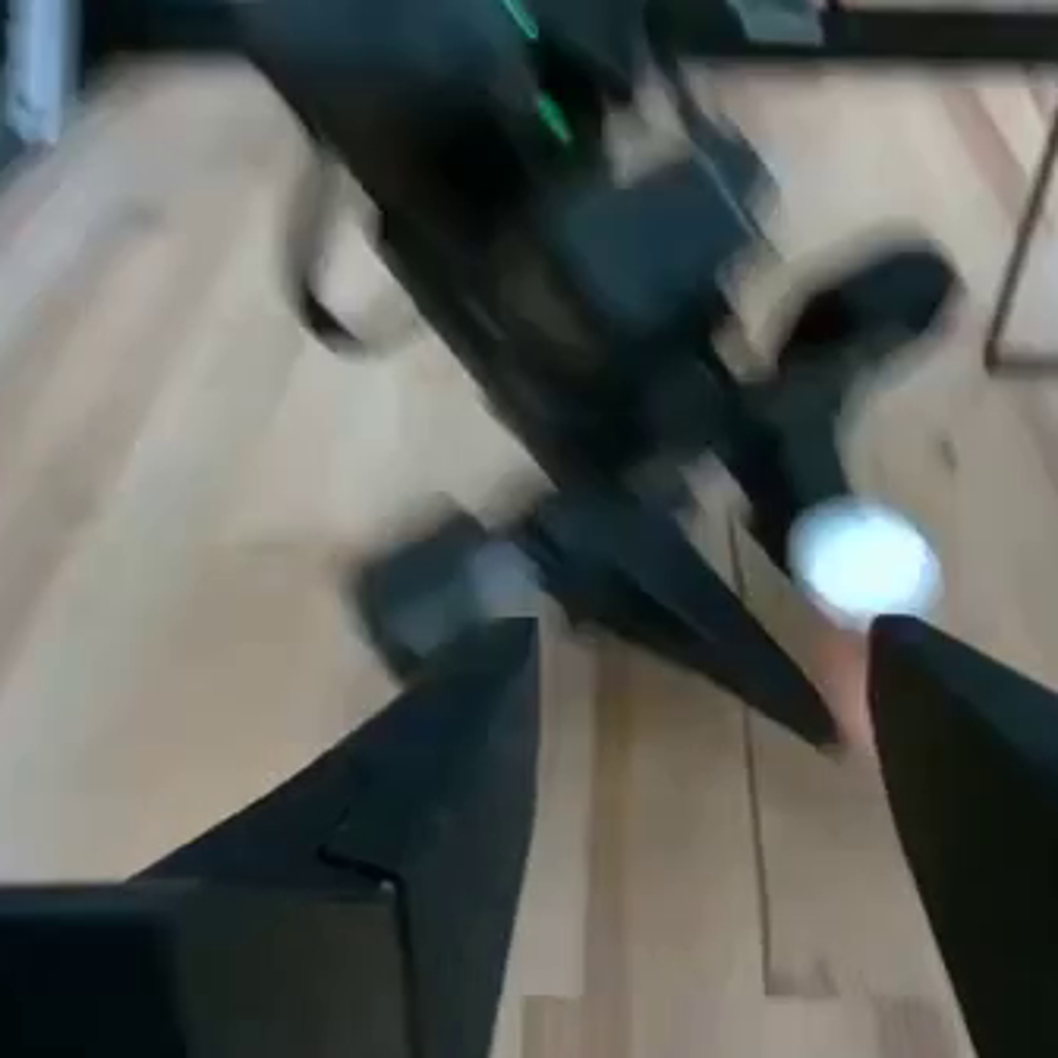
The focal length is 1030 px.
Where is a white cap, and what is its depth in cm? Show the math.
Pixel: (861, 552)
Endpoints: (796, 575), (931, 545)
Size in the image = √((931 - 796)² + (575 - 545)²) = 138 px
Actual size ≈ 2.9 cm
Depth = focal length × actual size / size in the image = 1030 × 2.9 / 138 = 21.6 cm
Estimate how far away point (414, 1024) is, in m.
0.063
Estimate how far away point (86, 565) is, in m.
0.337
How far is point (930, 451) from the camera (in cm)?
38.5
